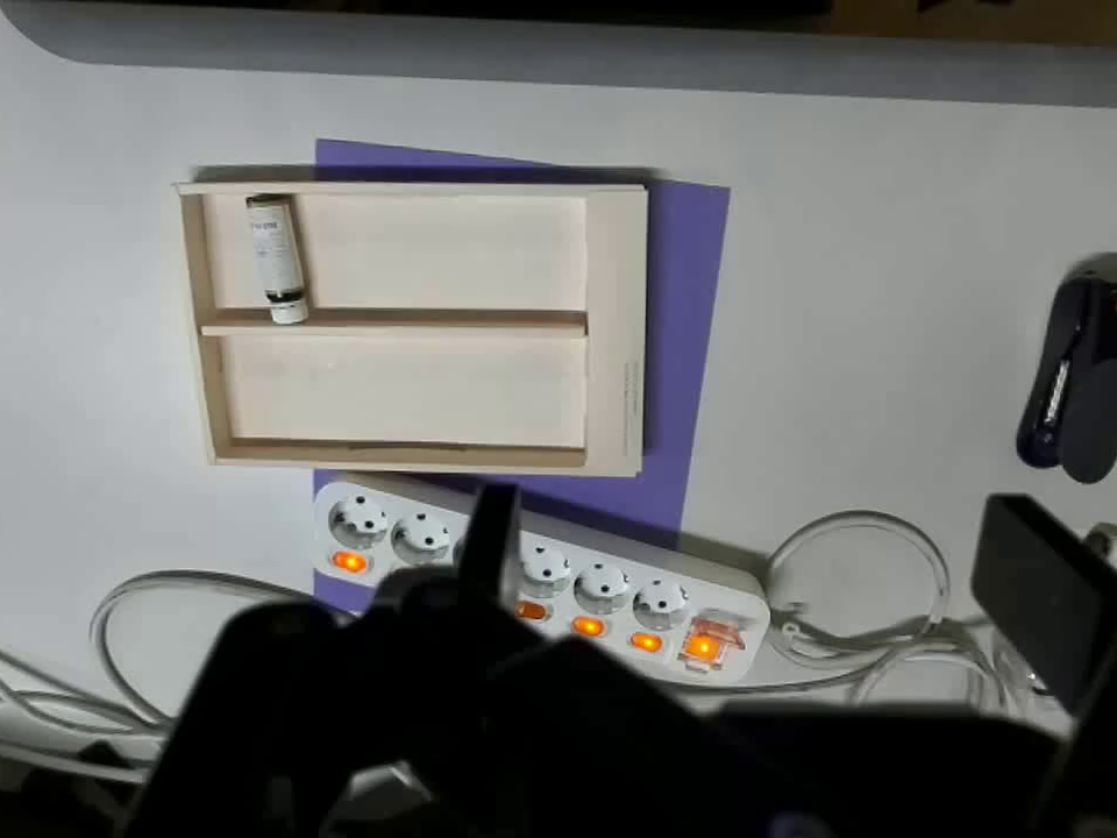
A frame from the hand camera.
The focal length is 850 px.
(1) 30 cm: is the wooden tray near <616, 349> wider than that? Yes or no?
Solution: no
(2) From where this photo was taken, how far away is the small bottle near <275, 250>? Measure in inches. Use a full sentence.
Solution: In this image, the depth of the small bottle near <275, 250> is roughly 20.0 in.
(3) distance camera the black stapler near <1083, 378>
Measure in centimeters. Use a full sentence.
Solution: Along the camera's viewing axis, the black stapler near <1083, 378> is 51.5 cm out.
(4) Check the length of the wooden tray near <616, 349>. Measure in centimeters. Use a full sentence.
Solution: The overall length of the wooden tray near <616, 349> works out to 28.2 cm.
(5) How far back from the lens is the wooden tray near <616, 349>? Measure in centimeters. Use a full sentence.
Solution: Looking through the camera, the wooden tray near <616, 349> is about 54.0 cm away.
